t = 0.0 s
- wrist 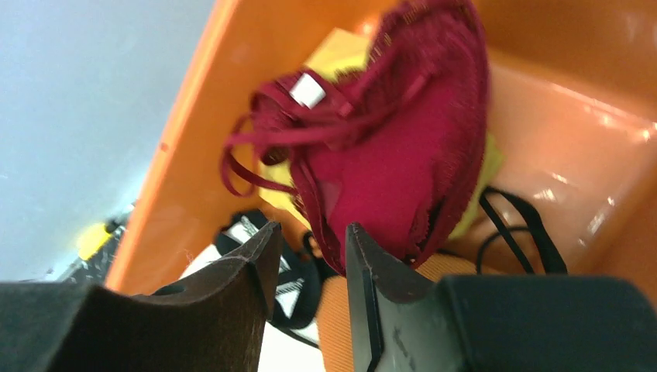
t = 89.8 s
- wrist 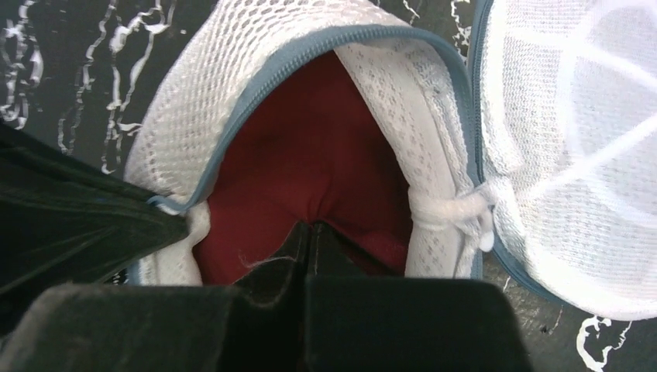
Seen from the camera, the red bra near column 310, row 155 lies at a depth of seventeen centimetres.
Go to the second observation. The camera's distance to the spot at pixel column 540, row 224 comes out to sixteen centimetres.
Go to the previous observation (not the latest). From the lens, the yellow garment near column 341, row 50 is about twenty-four centimetres away.
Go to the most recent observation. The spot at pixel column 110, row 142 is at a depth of twenty-six centimetres.
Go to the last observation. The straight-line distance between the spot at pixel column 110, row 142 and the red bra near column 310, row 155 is eighteen centimetres.
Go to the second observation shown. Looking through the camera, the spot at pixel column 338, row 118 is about seventeen centimetres away.
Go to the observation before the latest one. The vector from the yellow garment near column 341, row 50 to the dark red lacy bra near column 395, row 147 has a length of eleven centimetres.
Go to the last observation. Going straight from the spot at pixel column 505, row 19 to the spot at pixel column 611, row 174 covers nine centimetres.
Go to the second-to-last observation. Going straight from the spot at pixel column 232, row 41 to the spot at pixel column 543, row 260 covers twenty-two centimetres.
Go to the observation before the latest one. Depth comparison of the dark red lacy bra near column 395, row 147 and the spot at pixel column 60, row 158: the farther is the spot at pixel column 60, row 158.
